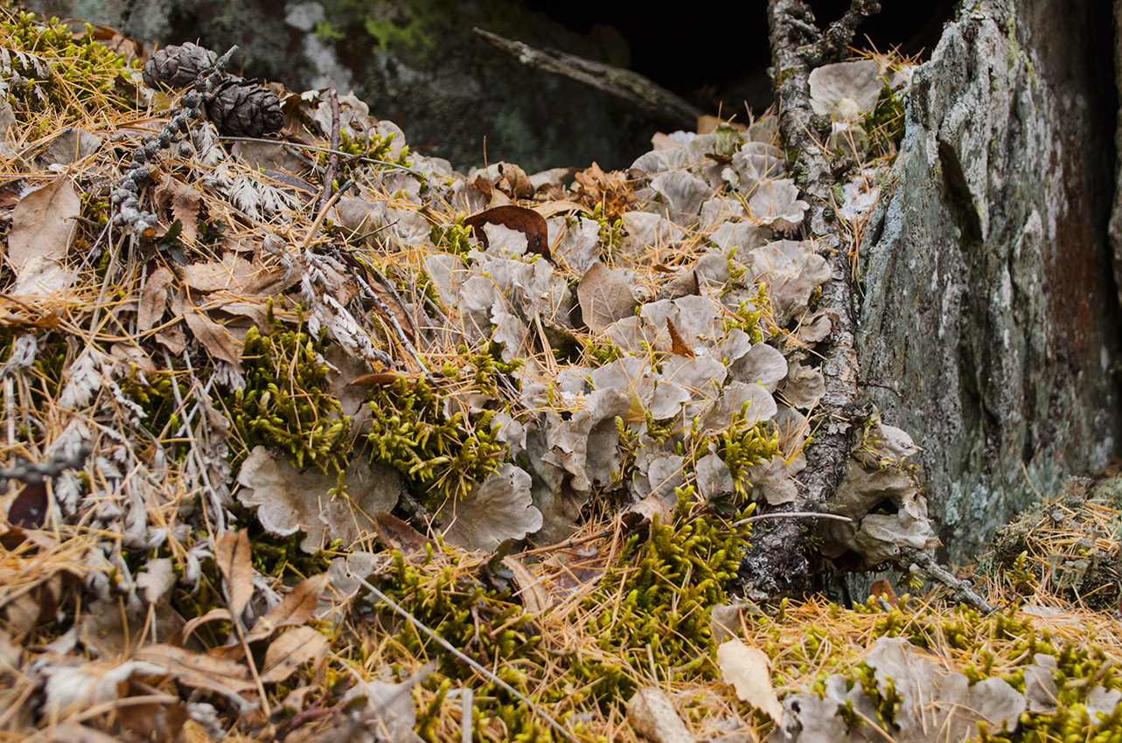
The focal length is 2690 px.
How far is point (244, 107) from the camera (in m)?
1.037
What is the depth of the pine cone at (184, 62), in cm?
104.5
